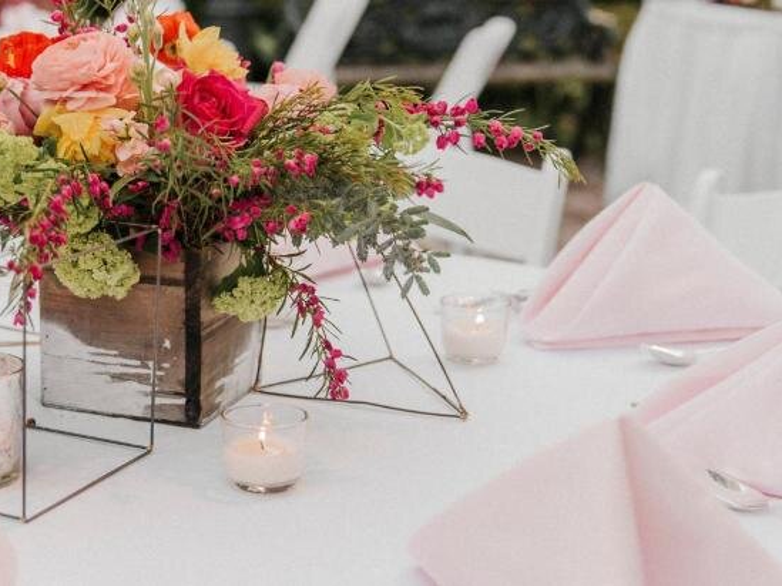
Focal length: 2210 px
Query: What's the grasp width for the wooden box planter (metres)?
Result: approx. 0.12 m
